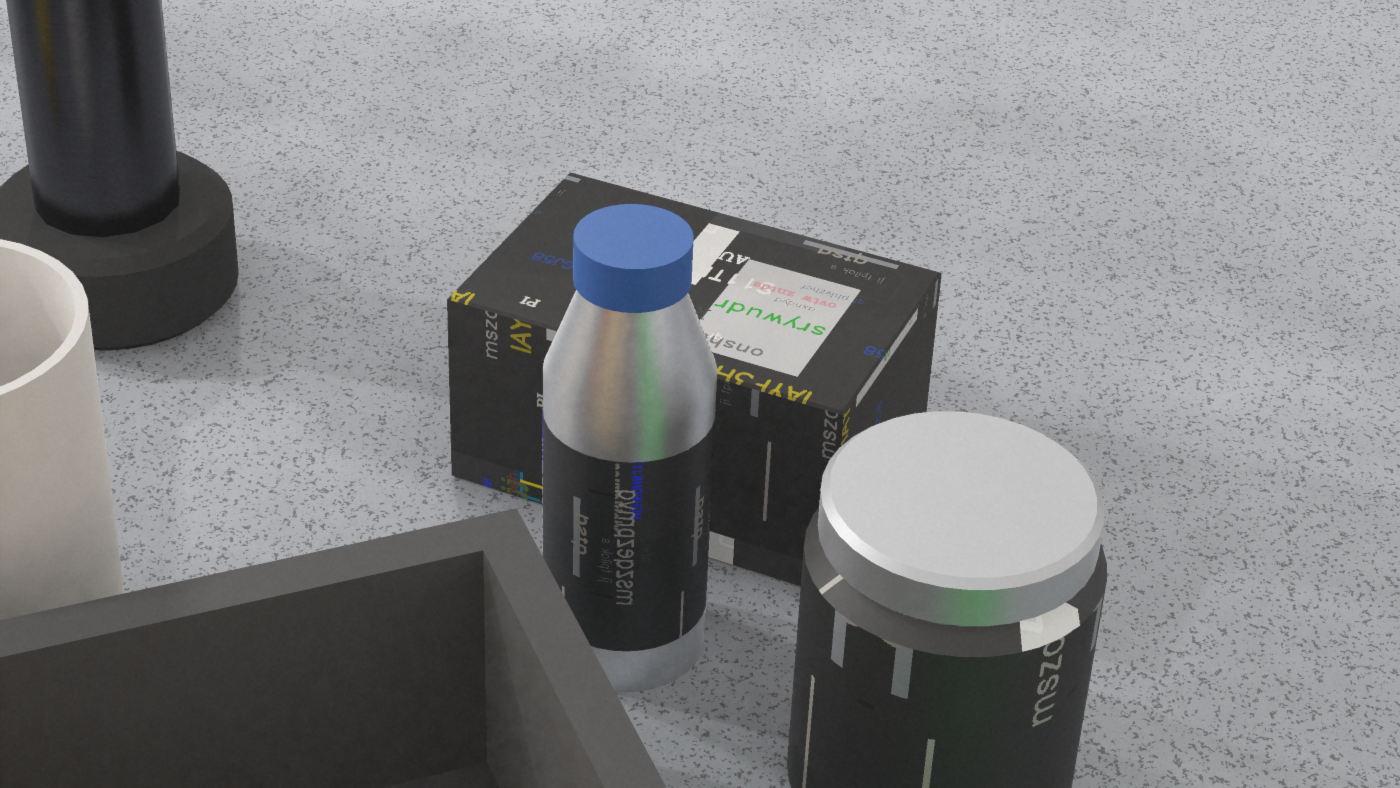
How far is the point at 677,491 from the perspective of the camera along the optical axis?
2.179ft

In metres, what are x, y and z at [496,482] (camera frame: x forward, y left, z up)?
(0.767, 0.061, -0.026)

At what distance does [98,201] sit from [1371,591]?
40.4 cm

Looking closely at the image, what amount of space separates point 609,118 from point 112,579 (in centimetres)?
33.4

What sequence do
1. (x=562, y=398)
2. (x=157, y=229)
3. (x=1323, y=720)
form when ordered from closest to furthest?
(x=562, y=398)
(x=1323, y=720)
(x=157, y=229)

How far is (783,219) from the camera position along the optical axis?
89.8 centimetres

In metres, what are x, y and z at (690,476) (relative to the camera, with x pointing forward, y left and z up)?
(0.665, 0.002, -0.021)

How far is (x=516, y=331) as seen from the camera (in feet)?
2.397

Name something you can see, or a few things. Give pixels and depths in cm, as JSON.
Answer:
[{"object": "bottle", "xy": [631, 447], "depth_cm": 65.0}]

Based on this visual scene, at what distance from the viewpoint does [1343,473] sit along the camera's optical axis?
79.1 centimetres

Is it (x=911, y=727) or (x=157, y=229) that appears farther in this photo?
(x=157, y=229)

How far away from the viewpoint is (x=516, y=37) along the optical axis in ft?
3.271

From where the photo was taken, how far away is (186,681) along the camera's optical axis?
61.8 cm

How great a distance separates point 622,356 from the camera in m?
0.641

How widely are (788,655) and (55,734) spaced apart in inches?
8.11

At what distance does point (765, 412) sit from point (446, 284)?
18.6 centimetres

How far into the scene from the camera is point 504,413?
29.52 inches

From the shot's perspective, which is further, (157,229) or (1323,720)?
(157,229)
